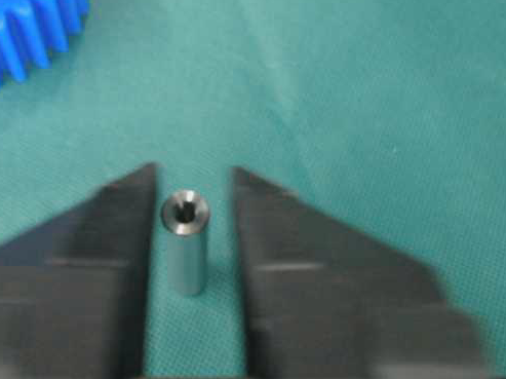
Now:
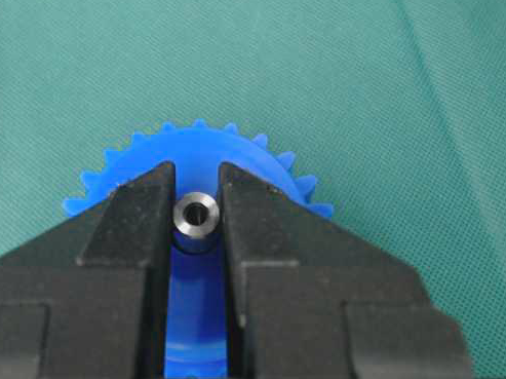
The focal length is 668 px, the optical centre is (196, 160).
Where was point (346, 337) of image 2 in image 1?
on the gripper
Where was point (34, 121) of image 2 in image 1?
out of view
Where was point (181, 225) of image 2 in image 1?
moved
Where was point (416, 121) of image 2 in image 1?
out of view
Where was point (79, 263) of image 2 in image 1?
on the gripper
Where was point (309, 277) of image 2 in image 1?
on the gripper
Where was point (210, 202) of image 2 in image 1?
moved
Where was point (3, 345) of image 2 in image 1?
on the gripper
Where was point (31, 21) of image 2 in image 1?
out of view
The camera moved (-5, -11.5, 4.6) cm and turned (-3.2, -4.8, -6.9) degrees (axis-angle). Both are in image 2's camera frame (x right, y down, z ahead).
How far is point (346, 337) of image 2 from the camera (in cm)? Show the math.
Match in image 1: it moves with the camera, so can't triangulate
Estimated depth ≈ 8.0 cm
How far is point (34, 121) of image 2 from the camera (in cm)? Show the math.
Match in image 1: out of view, so can't triangulate
Estimated depth ≈ 23.3 cm
